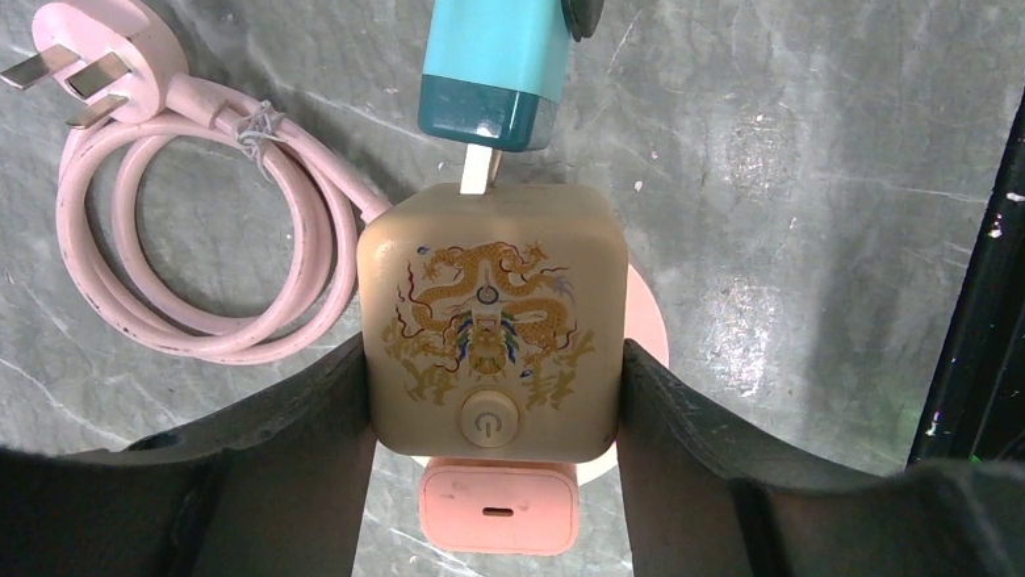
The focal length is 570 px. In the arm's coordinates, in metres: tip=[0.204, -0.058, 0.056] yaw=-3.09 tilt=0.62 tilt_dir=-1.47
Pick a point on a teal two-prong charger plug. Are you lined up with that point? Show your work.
Teal two-prong charger plug: at (496, 50)
Going straight down, the gripper lands at: (501, 343)
Gap right in the picture ≈ 0.001 m
Gap up in the picture ≈ 0.070 m
Picture right, in the arm's axes = (cos(yaw), sin(yaw)) = (cos(-3.09), sin(-3.09)) = (-0.999, -0.052)
Picture up, in the arm's axes = (-sin(yaw), cos(yaw)) = (0.052, -0.999)
Move = gap right × picture right + gap up × picture up = 0.001 × (-0.999, -0.052) + 0.070 × (0.052, -0.999) = (0.003, -0.070) m
Target = tip + move = (0.204, -0.058) + (0.003, -0.070) = (0.207, -0.128) m
Length of the move = √(0.003² + (-0.070)²) = 0.070 m
Lined up (within 0.02 m)? 0.070 ≥ 0.02, so no
